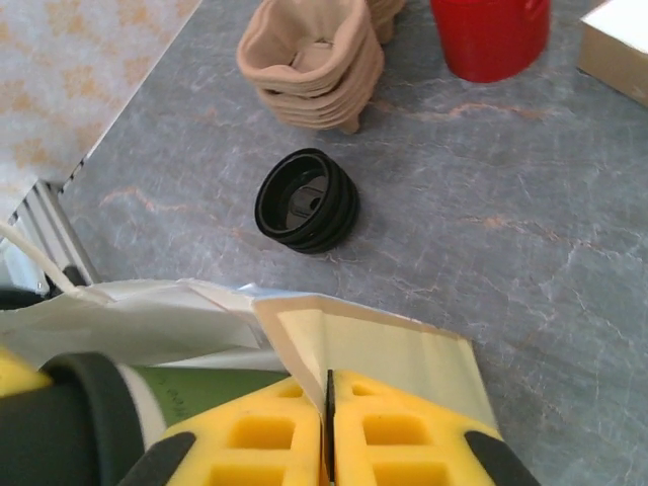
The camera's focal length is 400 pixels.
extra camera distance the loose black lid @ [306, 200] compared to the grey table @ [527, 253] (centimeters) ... 4.8
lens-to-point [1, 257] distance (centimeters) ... 66.7
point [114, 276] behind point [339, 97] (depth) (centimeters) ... 19.5
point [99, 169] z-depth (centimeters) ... 60.0
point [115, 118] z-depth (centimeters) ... 61.5
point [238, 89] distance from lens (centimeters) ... 50.6
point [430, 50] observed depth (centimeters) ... 39.4
